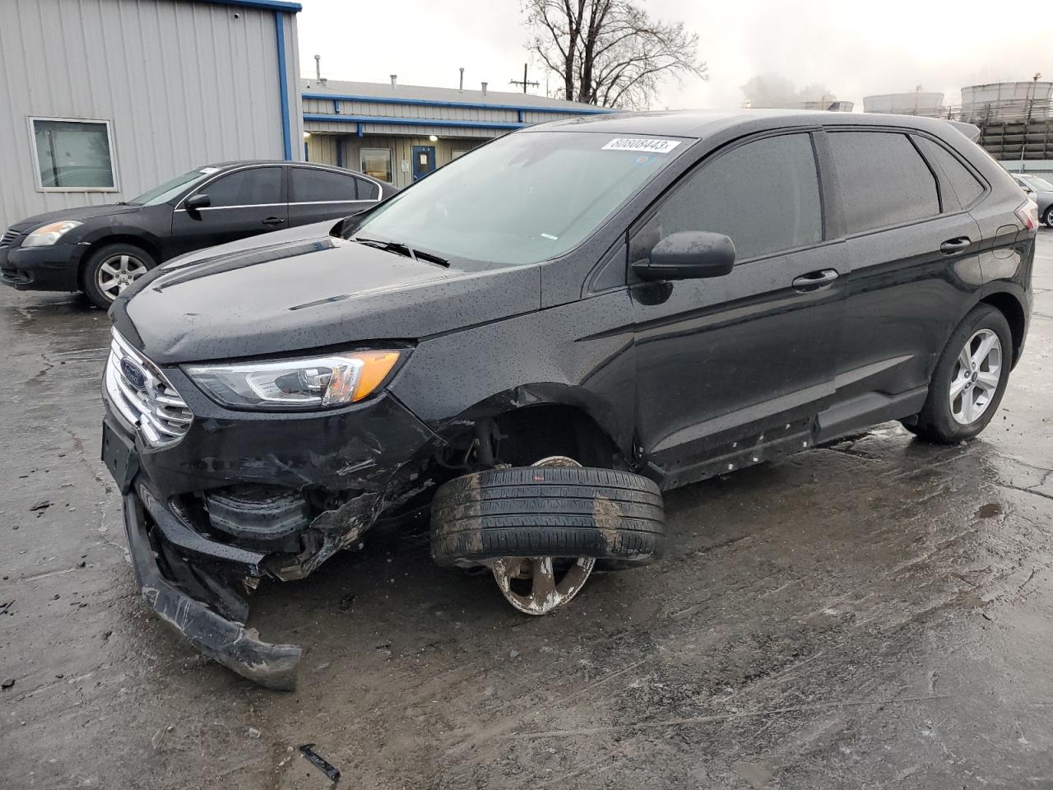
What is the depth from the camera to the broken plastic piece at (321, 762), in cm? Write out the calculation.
Opposite edges: (302, 744), (338, 781)
Actual size across the view ≈ 13.9 cm
Apparent size = √((338 − 302)² + (781 − 744)²) = 52 px
Focal length ≈ 850 px
Depth = focal length × actual size / apparent size = 850 × 13.9 / 52 = 227.2 cm
